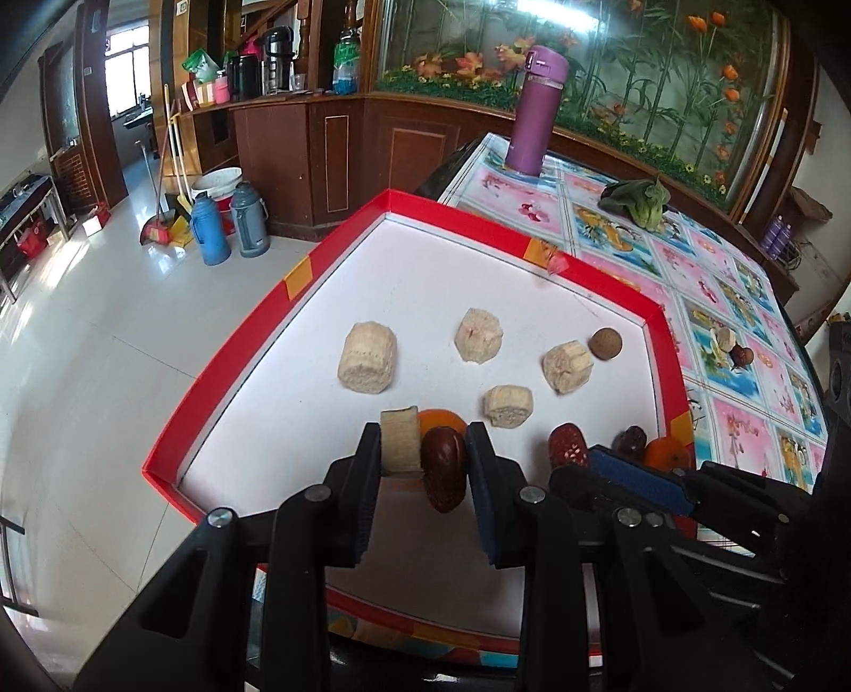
Query: A point one quarter of the way from the small orange located at <666, 452> toward the pale banana chunk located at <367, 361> lies on which side of the small orange located at <666, 452>, left or right?
Result: left
Query: Suppose the image is mirrored so that its left and right trade places. Is the small orange located at <666, 452> then on the right or left side?
Result: left
